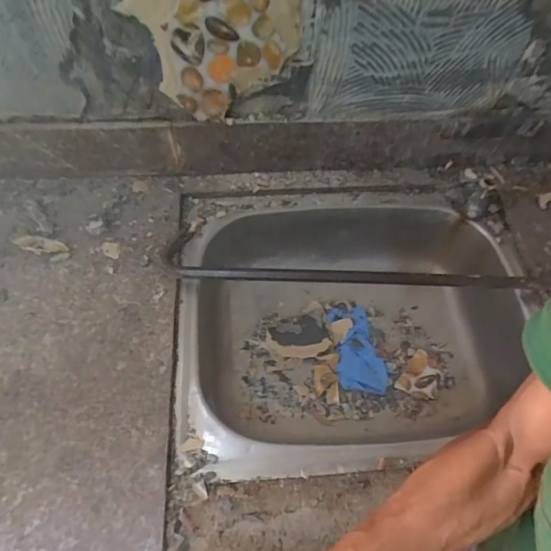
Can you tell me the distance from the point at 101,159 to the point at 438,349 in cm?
67.9

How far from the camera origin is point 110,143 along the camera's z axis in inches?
25.84

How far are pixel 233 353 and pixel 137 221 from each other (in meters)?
0.29

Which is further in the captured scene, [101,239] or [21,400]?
[101,239]

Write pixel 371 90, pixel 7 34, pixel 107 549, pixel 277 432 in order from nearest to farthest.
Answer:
pixel 107 549, pixel 7 34, pixel 371 90, pixel 277 432

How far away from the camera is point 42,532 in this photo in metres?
0.45

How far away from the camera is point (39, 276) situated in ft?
2.02

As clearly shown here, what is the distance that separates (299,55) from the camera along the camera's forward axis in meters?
0.56

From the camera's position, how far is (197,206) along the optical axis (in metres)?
0.72

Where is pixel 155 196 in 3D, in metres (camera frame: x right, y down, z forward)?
(-0.207, -0.136, 0.707)

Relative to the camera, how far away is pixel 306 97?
0.62 m

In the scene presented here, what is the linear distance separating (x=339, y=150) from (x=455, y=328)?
1.294 feet

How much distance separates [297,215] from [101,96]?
359 mm

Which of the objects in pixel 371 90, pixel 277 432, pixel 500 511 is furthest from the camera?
pixel 277 432

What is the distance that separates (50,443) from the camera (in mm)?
499

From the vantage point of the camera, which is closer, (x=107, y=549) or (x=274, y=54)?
(x=107, y=549)

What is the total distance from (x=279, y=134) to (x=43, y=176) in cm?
41.5

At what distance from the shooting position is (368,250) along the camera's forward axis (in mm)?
816

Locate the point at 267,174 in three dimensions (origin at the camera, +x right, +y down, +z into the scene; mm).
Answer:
(-14, -180, 735)

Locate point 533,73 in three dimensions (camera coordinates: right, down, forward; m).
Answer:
(0.388, -0.304, 0.621)

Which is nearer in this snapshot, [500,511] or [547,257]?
[500,511]

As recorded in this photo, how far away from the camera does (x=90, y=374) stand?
1.786 ft

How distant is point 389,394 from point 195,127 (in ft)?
1.83
